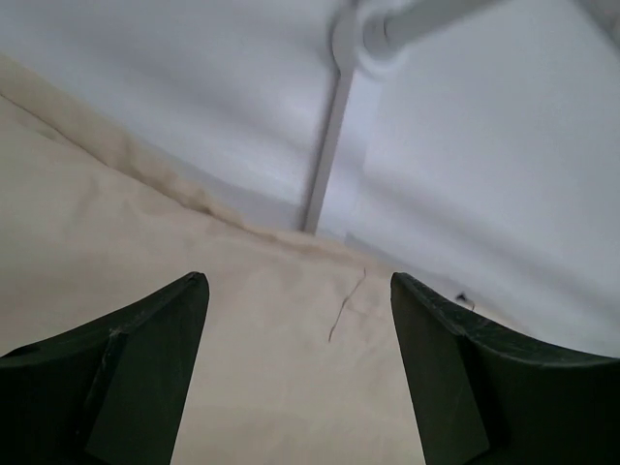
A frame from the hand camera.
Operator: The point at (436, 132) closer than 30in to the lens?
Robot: Yep.
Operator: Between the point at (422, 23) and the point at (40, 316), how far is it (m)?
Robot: 0.313
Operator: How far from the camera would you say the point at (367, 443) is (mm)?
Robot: 372
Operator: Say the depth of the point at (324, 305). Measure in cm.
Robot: 32.9
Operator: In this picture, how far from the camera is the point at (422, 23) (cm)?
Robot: 24.2
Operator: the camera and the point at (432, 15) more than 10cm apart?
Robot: Yep.
